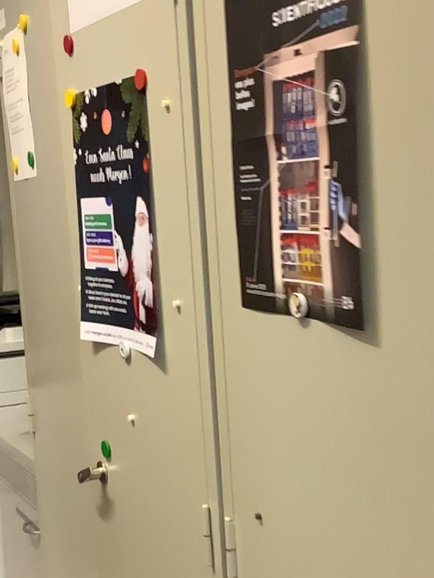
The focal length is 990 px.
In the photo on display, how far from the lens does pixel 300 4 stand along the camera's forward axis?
1.06 m

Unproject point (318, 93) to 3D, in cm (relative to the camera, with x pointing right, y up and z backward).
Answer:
(11, 21, -106)

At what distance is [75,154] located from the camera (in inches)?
67.3

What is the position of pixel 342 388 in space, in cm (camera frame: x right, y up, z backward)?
(14, -11, -107)

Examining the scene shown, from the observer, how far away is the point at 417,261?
3.06 ft

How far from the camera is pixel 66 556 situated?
6.63 feet

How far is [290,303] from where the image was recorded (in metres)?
1.13

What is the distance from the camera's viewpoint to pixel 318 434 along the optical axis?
44.2 inches

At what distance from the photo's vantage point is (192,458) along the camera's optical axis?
1.44 metres

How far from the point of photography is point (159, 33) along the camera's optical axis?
139cm

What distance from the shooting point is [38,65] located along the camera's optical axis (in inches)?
76.8

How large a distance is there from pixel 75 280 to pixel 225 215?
1.91 ft

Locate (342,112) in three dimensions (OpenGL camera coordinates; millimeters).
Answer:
(128, 180, -1027)
